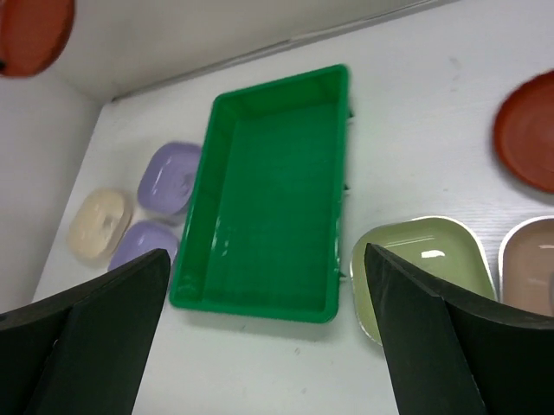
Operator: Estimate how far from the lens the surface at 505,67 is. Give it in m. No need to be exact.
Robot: The camera is 0.45 m from the surface at 505,67.
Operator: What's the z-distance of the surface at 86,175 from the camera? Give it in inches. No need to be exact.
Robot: Roughly 32 in from the viewpoint.
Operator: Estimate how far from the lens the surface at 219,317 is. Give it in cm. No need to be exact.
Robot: Roughly 50 cm.
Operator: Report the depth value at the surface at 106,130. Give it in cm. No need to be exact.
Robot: Close to 85 cm.
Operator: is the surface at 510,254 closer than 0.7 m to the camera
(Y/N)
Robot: Y
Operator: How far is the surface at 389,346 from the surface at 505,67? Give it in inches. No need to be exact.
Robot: I get 19 in.
